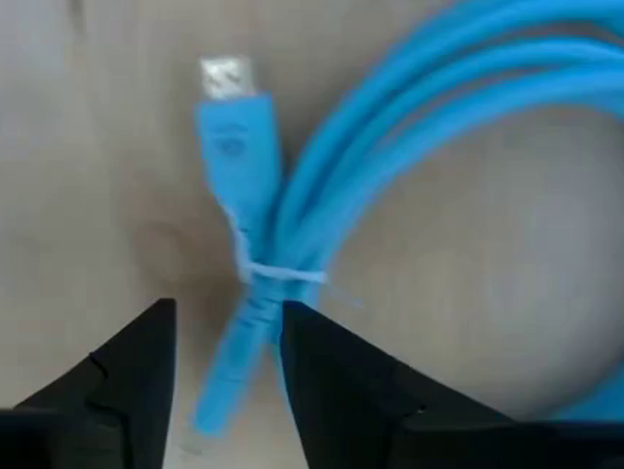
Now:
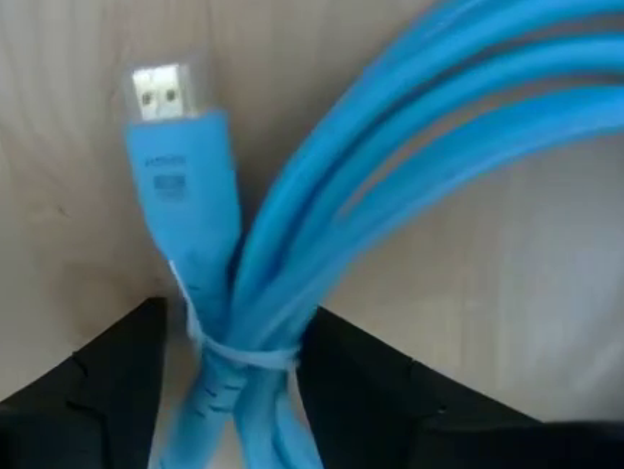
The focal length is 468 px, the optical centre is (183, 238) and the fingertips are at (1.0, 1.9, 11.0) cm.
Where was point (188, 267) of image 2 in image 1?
[239, 213]
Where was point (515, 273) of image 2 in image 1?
[494, 237]
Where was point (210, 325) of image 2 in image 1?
[256, 258]
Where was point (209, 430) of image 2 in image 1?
[255, 337]
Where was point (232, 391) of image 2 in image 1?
[273, 304]
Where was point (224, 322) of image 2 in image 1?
[266, 256]
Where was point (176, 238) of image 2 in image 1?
[232, 189]
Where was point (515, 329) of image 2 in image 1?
[496, 287]
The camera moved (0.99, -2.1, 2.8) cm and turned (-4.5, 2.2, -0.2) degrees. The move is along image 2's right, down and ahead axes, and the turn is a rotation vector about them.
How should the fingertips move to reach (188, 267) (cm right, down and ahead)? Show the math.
Same point in image 1: (239, 213)
Lens distortion: small
Corrected for the turn = (239, 213) rotated by (4.5, -2.2, 0.2) degrees = (221, 176)
Shift in y = 176 - 267 = -91 px
Pixels from centre = 176 - 238 = -62 px
Depth = (focal length × move down - pixels from centre × move ahead) / shift = (468 × (-2.1) - (-62) × 2.8) / (-91) = (-982.8 - (-173.6)) / (-91) = -809.2 / (-91) = 8.9 cm
Right of the camera = (x - centre x) × depth / focal length = (188 - 183) × 8.9 / 468 = 0.1 cm
Down from the camera = (y - centre y) × depth / focal length = (267 - 238) × 8.9 / 468 = 0.6 cm
From the fingertips = (right, down, depth) - fingertips = (0.1, 0.6, 8.9) - (1.0, 1.9, 11.0) = (-0.9, -1.3, -2.1) cm
Would closing now pinch that exact spot? no
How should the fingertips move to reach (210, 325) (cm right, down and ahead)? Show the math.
Same point in image 1: (256, 258)
Lens distortion: small
Corrected for the turn = (256, 258) rotated by (4.5, -2.2, 0.2) degrees = (238, 221)
Shift in y = 221 - 325 = -104 px
Pixels from centre = 221 - 238 = -17 px
Depth = (focal length × move down - pixels from centre × move ahead) / shift = (468 × (-2.1) - (-17) × 2.8) / (-104) = (-982.8 - (-47.6)) / (-104) = -935.2 / (-104) = 9.0 cm
Right of the camera = (x - centre x) × depth / focal length = (210 - 183) × 9.0 / 468 = 0.5 cm
Down from the camera = (y - centre y) × depth / focal length = (325 - 238) × 9.0 / 468 = 1.7 cm
From the fingertips = (right, down, depth) - fingertips = (0.5, 1.7, 9.0) - (1.0, 1.9, 11.0) = (-0.5, -0.2, -2.0) cm
Would closing now pinch that exact spot? yes
